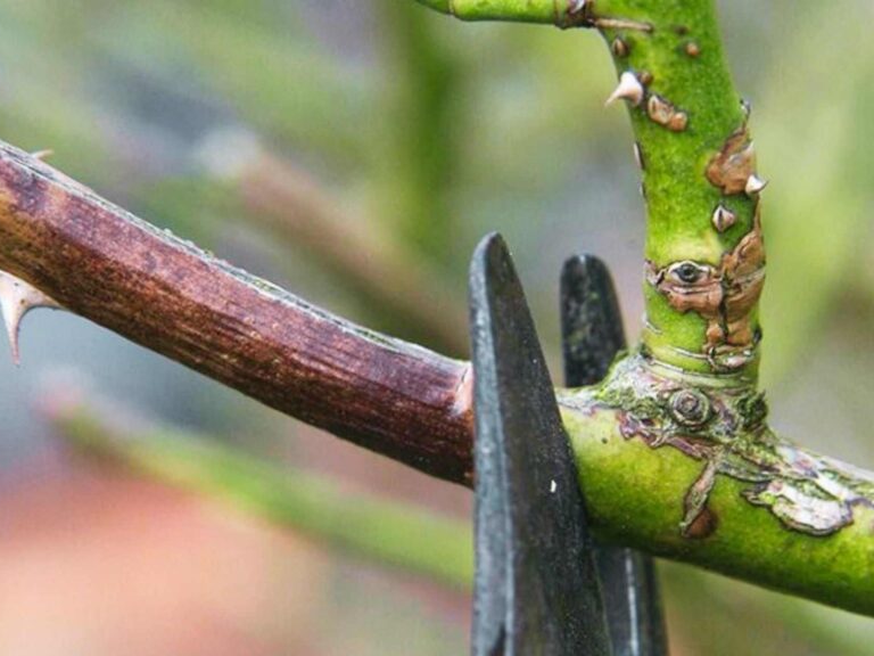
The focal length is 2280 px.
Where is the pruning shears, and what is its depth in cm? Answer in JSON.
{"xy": [543, 478], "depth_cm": 23.1}
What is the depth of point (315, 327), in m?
0.240
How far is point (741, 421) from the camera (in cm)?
24.7
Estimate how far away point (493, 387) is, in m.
0.221
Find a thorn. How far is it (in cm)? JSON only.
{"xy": [16, 303], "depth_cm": 24.0}
